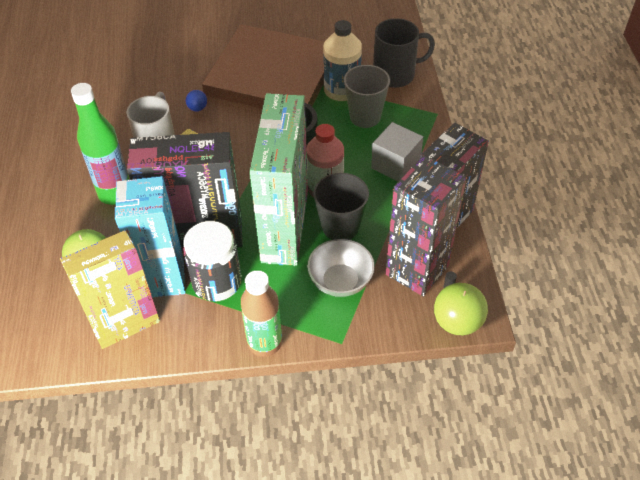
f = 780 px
> Please tell me the depth of the cup at (341, 199) as seen from the camera.
~1.29 m
> In the actual world, the box at (266, 67) is how far from the point at (71, 147)?
~0.39 m
> What distance separates the point at (469, 174) from the camera?
~1.19 m
